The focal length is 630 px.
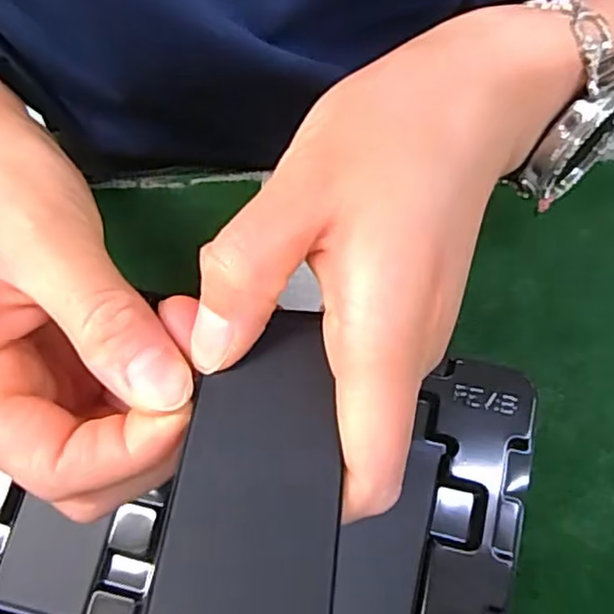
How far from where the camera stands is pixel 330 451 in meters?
0.144

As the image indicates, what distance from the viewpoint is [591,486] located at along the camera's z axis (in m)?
0.240

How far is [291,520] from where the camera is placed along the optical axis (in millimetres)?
137

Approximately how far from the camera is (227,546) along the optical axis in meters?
0.135

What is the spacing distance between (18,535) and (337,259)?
176mm

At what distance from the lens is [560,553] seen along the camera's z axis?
0.231 metres

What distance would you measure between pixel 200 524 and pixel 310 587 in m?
0.028

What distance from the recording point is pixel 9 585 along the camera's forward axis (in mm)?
232

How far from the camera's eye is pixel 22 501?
9.40 inches

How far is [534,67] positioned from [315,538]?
14.9 centimetres

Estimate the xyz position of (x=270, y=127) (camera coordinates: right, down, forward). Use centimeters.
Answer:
(-1.4, -7.1, 25.3)

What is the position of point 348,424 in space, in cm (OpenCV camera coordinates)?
(1.0, 2.7, 14.3)

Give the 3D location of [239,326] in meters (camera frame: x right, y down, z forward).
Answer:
(-0.016, 0.005, 0.152)

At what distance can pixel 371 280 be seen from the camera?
142mm

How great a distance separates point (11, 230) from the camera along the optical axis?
15.9 centimetres

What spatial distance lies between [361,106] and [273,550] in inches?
4.31
